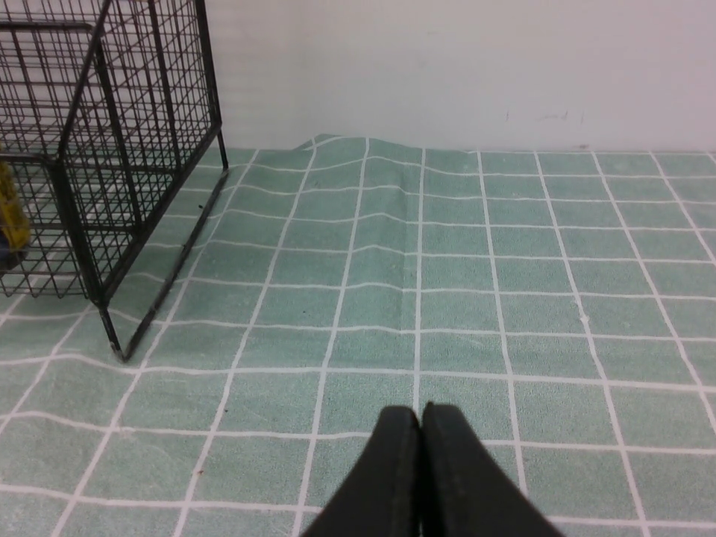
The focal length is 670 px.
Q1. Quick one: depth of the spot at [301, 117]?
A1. about 563 millimetres

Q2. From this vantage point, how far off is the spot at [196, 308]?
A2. about 398 millimetres

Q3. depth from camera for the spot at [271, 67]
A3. about 541 millimetres

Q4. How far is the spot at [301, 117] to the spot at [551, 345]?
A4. about 304 millimetres

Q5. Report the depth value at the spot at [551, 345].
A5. about 357 millimetres

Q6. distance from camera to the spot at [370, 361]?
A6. about 353 millimetres

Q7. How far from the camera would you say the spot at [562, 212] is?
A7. about 472 millimetres

